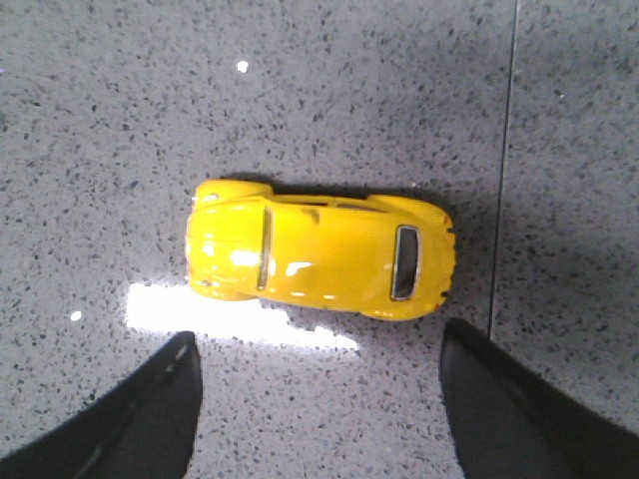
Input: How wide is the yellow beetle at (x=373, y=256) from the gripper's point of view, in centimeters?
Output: 4.1 centimeters
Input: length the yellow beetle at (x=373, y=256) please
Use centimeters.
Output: 10.2 centimeters
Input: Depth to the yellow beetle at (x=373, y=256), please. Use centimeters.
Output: 16.9 centimeters
